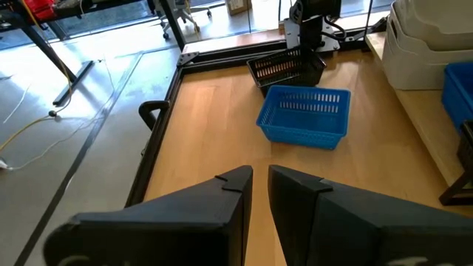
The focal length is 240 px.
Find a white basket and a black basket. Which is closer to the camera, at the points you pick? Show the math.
White basket: at (436, 21), depth: about 38.5 cm
Black basket: at (293, 66), depth: about 64.2 cm
Compare the depths: 38.5 < 64.2
Answer: white basket
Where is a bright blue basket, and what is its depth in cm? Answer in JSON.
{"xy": [303, 118], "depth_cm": 51.2}
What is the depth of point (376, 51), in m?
0.551
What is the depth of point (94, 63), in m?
3.330
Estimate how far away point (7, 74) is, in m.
3.565
